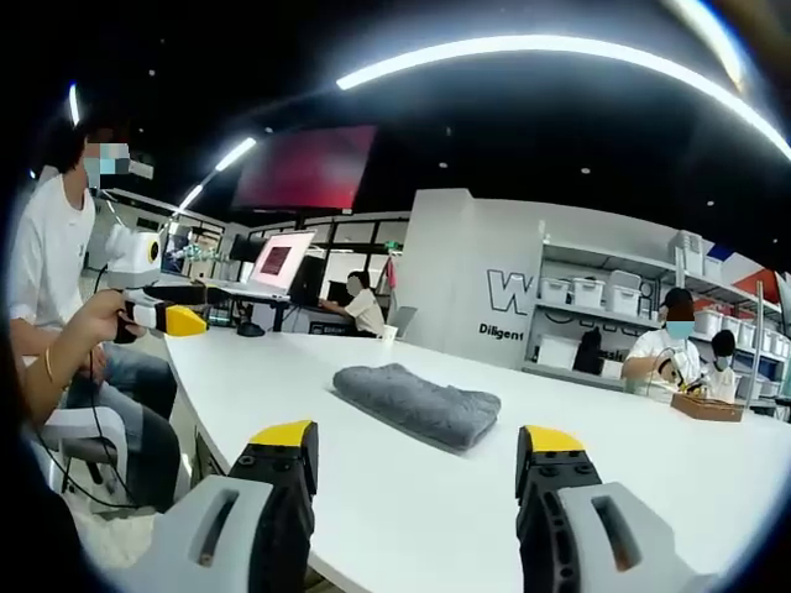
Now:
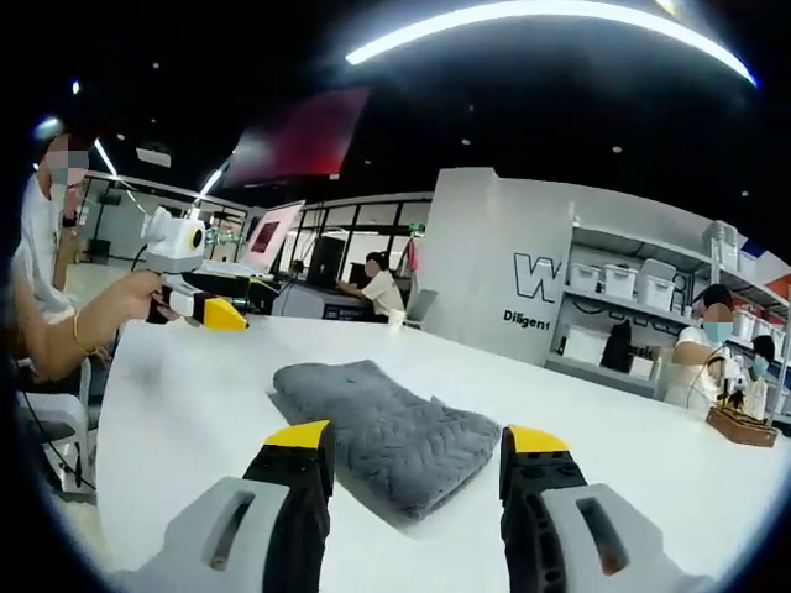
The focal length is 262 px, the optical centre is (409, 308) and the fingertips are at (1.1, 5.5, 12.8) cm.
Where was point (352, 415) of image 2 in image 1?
[396, 401]
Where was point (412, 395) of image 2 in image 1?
[433, 385]
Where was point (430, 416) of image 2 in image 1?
[453, 396]
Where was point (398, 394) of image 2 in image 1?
[423, 385]
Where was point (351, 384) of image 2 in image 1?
[390, 380]
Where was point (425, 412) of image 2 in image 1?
[445, 394]
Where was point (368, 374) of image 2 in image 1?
[399, 373]
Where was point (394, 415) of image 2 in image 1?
[423, 399]
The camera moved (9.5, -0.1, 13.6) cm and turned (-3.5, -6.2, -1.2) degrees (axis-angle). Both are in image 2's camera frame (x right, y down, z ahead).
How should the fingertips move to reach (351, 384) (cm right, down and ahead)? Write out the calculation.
Match in image 1: (390, 380)
Lens distortion: small
Corrected for the turn = (390, 380) rotated by (3.5, 6.2, 1.2) degrees = (417, 363)
Shift in x = 417 - 351 = 66 px
Pixels from centre = 417 - 409 = 8 px
Depth = (focal length * move right - pixels from centre * move ahead) / shift = (262 * 9.5 - 8 * 13.6) / 66 = (2489 - 108.8) / 66 = 2380.2 / 66 = 36.1 cm
Right of the camera: about -8.3 cm
Down from the camera: about 11.0 cm
From the fingertips = (right, down, depth) - fingertips = (-8.3, 11.0, 36.1) - (1.1, 5.5, 12.8) = (-9.4, 5.5, 23.3) cm
Is that point where the fingertips would close? no
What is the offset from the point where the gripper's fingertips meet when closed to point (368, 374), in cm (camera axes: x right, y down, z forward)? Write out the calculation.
Match in image 1: (399, 373)
Lens distortion: small
Corrected for the turn = (399, 373) rotated by (3.5, 6.2, 1.2) degrees = (426, 356)
Shift in x = 426 - 368 = 58 px
Pixels from centre = 426 - 409 = 17 px
Depth = (focal length * move right - pixels from centre * move ahead) / shift = (262 * 9.5 - 17 * 13.6) / 58 = (2489 - 231.2) / 58 = 2257.8 / 58 = 38.9 cm
Right of the camera: about -6.1 cm
Down from the camera: about 10.1 cm
From the fingertips = (right, down, depth) - fingertips = (-6.1, 10.1, 38.9) - (1.1, 5.5, 12.8) = (-7.2, 4.6, 26.1) cm
Is that point where the fingertips would close? no
